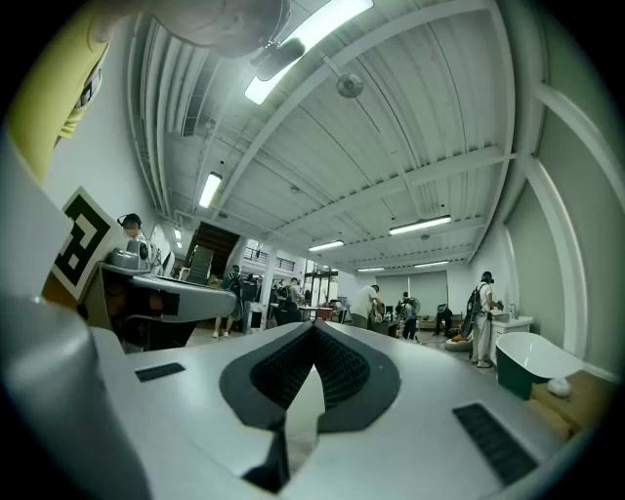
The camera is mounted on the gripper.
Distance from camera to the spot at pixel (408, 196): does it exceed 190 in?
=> nope
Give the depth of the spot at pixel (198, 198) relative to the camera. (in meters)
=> 2.754
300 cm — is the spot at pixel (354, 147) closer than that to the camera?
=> yep
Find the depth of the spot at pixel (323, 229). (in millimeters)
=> 3894
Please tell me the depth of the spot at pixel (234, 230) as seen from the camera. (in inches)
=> 152.8
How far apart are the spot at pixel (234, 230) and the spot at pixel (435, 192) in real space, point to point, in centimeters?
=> 471.3
